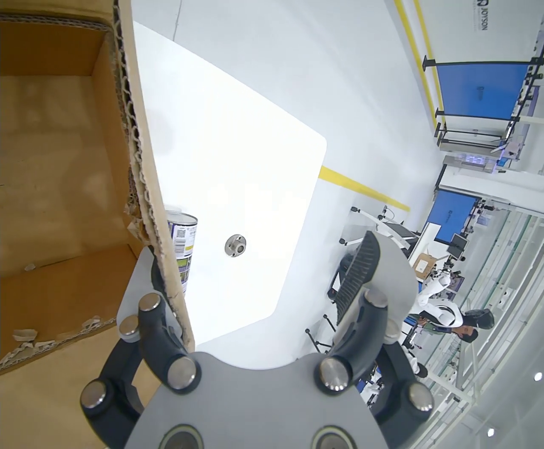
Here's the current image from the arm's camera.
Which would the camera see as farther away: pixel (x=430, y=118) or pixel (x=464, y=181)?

Pixel (x=464, y=181).

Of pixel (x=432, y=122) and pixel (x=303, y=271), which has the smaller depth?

Pixel (x=303, y=271).

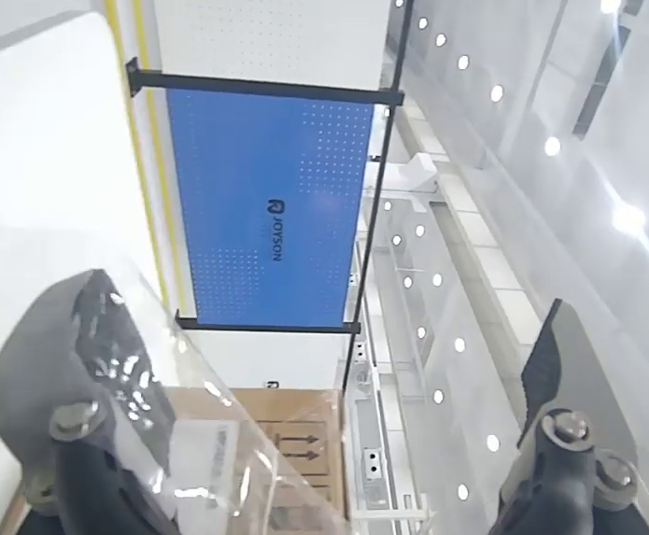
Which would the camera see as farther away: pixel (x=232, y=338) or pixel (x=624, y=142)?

Pixel (x=624, y=142).

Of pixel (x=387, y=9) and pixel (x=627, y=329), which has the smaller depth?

Pixel (x=387, y=9).

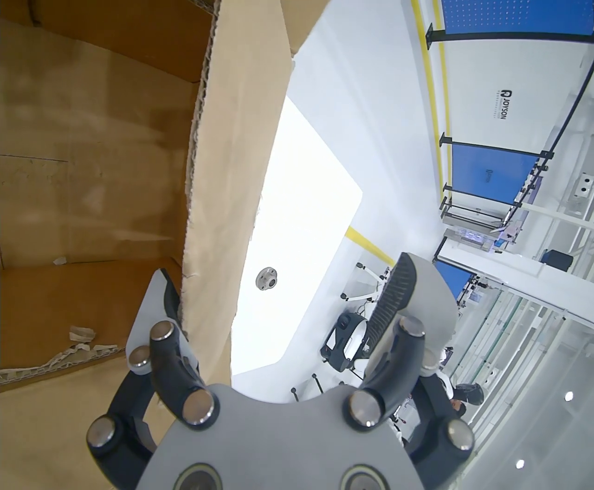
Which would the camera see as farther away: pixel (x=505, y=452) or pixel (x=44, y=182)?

Pixel (x=505, y=452).

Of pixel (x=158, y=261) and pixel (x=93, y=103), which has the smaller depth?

Pixel (x=93, y=103).

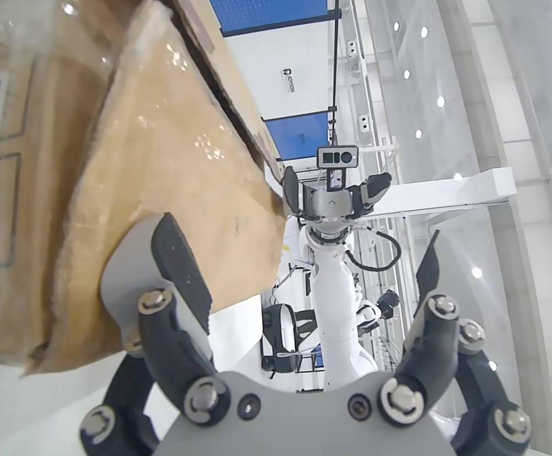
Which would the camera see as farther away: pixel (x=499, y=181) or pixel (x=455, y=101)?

Pixel (x=455, y=101).

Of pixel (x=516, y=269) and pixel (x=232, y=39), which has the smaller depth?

Pixel (x=232, y=39).

